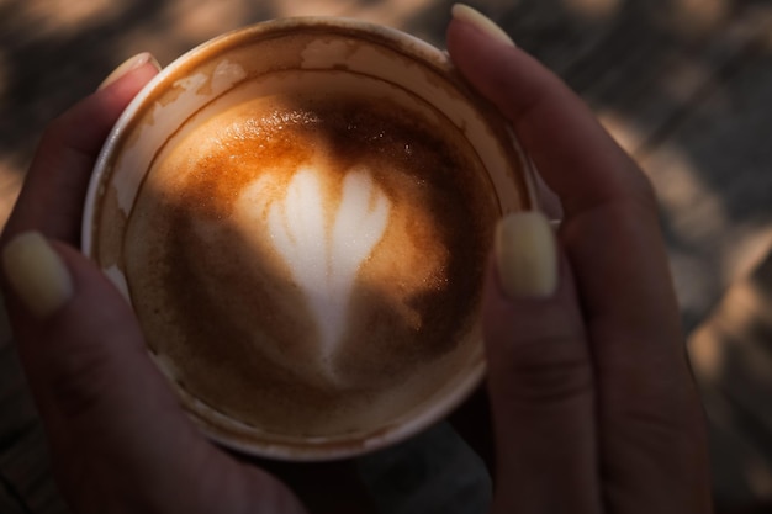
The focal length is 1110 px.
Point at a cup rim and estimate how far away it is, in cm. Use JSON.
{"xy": [248, 35], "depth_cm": 22.6}
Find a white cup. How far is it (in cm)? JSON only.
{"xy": [257, 62], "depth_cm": 23.3}
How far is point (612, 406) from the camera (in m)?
0.210
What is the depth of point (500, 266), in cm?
20.0
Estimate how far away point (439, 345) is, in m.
0.226
